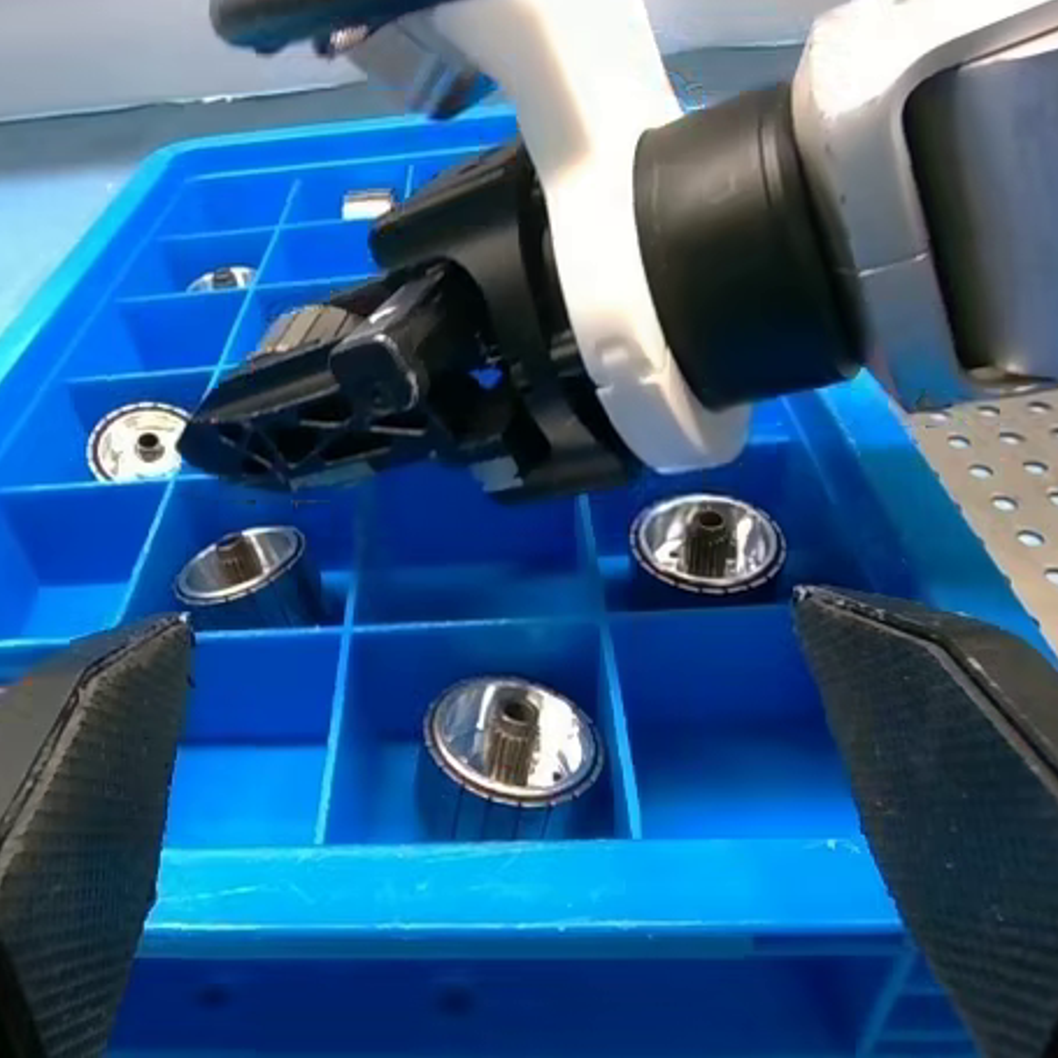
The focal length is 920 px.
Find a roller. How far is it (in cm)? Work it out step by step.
Location: (515, 747)
Endpoints: (419, 759), (601, 759)
Size in pixels = 601 - 419 = 182 px
Actual size ≈ 3.3 cm
Distance from the camera = focal length · actual size / size in pixels = 920 · 3.3 / 182 = 16.7 cm
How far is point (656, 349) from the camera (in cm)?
13.1
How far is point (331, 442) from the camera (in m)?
0.173
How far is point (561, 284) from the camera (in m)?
0.138
